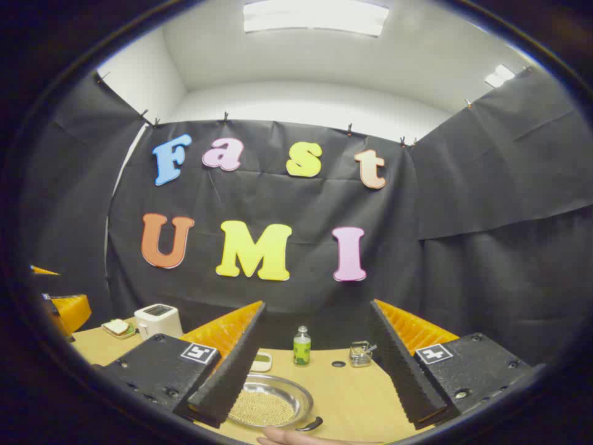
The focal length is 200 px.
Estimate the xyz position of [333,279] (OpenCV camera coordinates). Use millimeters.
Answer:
(174, 309, 911)

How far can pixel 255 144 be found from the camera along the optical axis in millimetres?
1064

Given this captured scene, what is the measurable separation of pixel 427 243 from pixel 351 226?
0.434m

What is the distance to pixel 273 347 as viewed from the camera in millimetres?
808

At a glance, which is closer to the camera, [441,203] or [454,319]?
[454,319]

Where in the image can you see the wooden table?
(346, 396)

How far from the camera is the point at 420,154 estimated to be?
39.32 inches

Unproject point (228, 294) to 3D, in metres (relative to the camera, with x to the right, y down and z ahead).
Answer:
(-0.338, 0.392, 0.875)

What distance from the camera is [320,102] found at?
154.0 cm

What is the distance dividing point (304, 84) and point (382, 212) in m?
1.722

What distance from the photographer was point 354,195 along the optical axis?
100.4 cm

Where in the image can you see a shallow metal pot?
(269,405)

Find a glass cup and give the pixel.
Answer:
(360, 353)

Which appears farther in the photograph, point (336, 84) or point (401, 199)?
point (336, 84)

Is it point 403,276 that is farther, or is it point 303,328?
point 403,276

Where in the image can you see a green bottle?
[302,347]

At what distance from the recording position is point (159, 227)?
88.7 centimetres

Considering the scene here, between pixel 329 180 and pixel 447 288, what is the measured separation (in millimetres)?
869

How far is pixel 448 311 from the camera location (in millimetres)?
620

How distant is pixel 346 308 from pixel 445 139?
1.175 metres

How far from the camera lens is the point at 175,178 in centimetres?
95.7
